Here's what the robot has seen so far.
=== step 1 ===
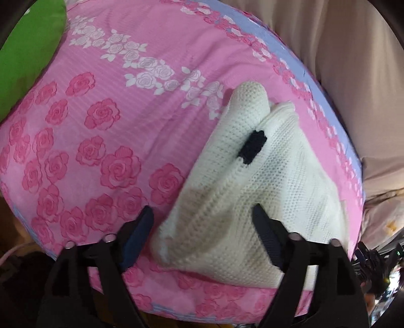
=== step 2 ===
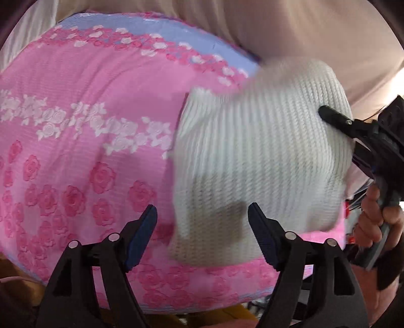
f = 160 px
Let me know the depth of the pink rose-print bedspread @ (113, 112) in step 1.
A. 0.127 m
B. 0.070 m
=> A
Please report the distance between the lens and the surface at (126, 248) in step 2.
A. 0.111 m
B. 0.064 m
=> B
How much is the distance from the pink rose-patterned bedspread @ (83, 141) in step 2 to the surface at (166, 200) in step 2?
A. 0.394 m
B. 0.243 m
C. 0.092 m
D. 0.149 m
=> D
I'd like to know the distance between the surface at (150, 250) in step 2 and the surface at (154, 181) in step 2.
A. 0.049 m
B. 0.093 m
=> B
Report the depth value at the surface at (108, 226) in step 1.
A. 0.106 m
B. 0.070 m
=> A
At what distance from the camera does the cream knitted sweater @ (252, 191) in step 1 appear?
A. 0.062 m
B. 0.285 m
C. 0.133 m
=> C
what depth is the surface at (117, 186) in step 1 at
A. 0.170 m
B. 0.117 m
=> B
